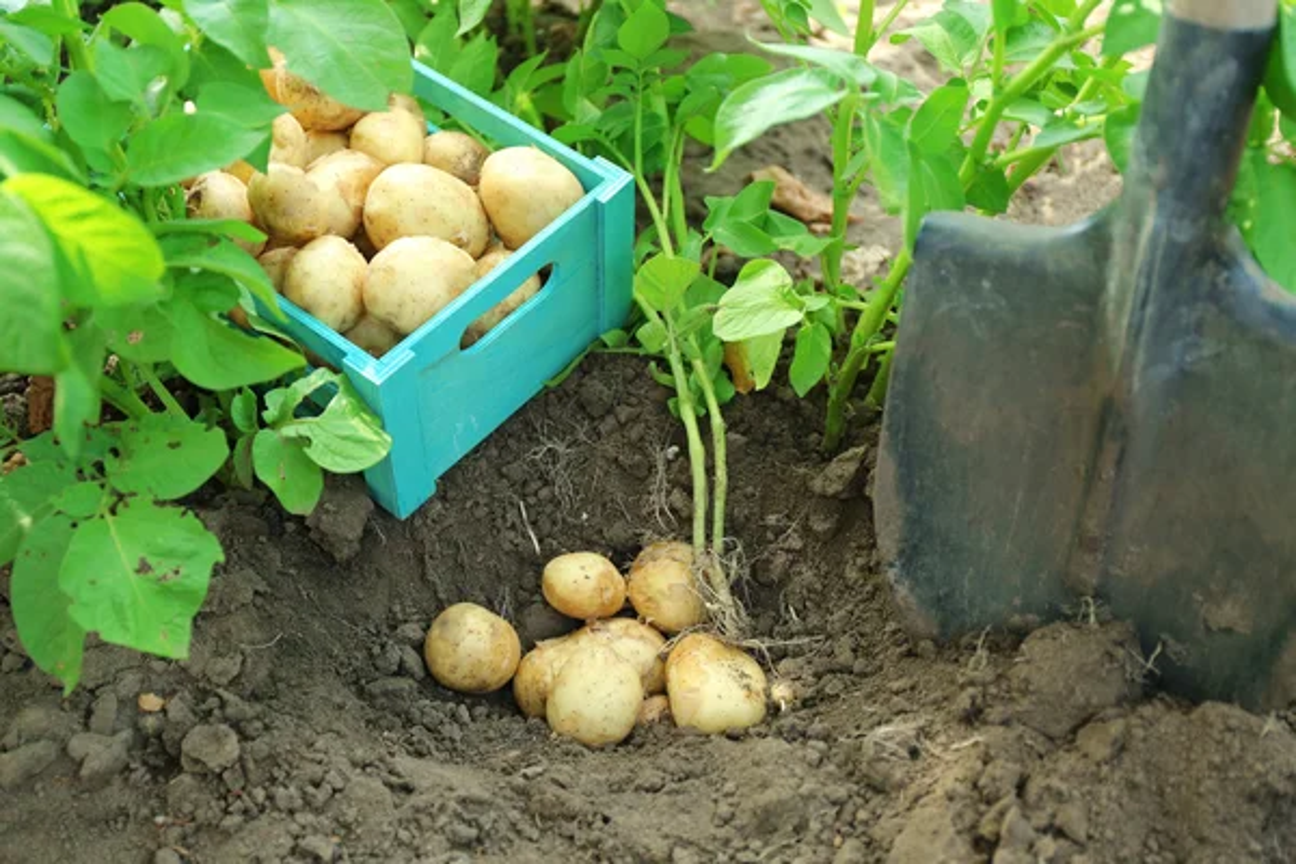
How much jaw opening does the plant stem at x=862, y=348 require?
a: 5.3 cm b: 2.5 cm c: 1.2 cm d: 11.5 cm
Answer: c
How long is the green leaf at x=46, y=603 from one end to the other?
a: 7.7 cm b: 3.7 cm
Answer: a
Tell me how wide the turquoise wooden crate at x=517, y=348 is.
a: 14.4 cm b: 21.6 cm c: 9.6 cm
Answer: b
